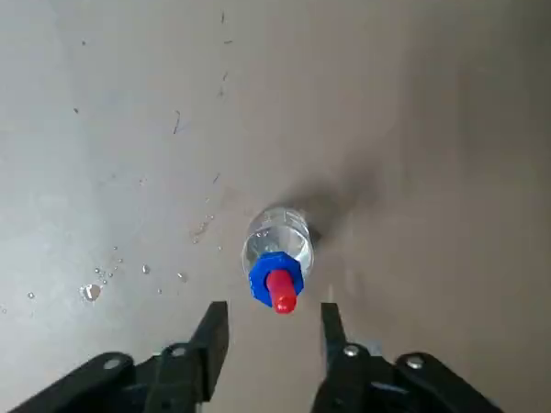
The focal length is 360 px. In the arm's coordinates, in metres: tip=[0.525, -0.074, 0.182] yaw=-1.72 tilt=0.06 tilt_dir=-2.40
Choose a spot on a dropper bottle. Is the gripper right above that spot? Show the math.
Dropper bottle: pixel (277, 259)
Where the gripper would land: (276, 261)
Gap right in the picture ≈ 0.001 m
Gap up in the picture ≈ 0.001 m
Picture right, in the arm's axes = (cos(yaw), sin(yaw)) = (cos(-1.72), sin(-1.72)) = (-0.149, -0.989)
Picture up, in the arm's axes = (-sin(yaw), cos(yaw)) = (0.989, -0.149)
Move = gap right * picture right + gap up * picture up = 0.001 * (-0.149, -0.989) + 0.001 * (0.989, -0.149) = (0.001, -0.001) m
Target = tip + move = (0.525, -0.074) + (0.001, -0.001) = (0.526, -0.075) m
Length of the move = sqrt(0.001^2 + (-0.001)^2) = 0.001 m
Lined up (within 0.02 m)? 0.001 < 0.02, so yes
